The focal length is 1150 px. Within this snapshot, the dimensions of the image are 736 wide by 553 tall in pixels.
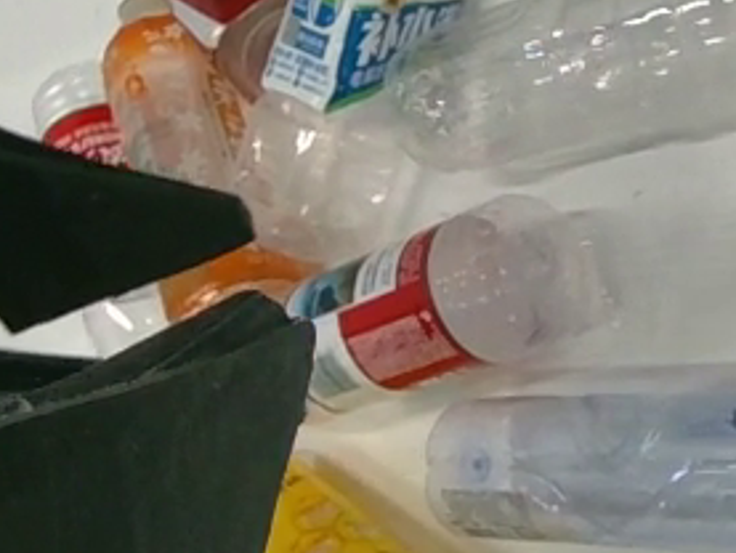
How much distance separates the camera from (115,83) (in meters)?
0.634

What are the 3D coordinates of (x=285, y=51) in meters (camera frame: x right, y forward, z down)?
(-0.035, 0.533, -0.101)

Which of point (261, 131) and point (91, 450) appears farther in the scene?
point (261, 131)

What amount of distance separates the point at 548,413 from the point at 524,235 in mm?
73

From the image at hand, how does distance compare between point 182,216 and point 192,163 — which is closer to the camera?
point 182,216

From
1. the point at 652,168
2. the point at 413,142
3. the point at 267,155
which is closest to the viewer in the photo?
the point at 652,168

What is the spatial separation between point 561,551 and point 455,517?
56mm

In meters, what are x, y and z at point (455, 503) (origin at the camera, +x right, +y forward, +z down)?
(0.035, 0.450, 0.086)

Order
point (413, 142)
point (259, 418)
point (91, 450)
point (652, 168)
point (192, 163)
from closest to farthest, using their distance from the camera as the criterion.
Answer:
point (91, 450) → point (259, 418) → point (652, 168) → point (413, 142) → point (192, 163)

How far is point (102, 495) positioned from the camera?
0.340 ft

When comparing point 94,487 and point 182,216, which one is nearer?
point 94,487

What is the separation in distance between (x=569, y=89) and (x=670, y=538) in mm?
172

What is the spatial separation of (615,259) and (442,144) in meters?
0.088

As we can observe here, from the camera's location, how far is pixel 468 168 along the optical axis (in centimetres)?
51.9

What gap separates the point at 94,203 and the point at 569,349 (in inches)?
8.38

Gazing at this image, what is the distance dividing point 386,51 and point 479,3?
0.055 meters

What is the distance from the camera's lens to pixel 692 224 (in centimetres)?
44.1

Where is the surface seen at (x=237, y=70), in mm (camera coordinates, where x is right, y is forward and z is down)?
(-58, 561, -97)

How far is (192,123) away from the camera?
60.6 cm

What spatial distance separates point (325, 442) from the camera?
58.7 cm

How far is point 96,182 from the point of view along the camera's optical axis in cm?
34.8

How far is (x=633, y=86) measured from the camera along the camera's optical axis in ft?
1.400

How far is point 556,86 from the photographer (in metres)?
0.441
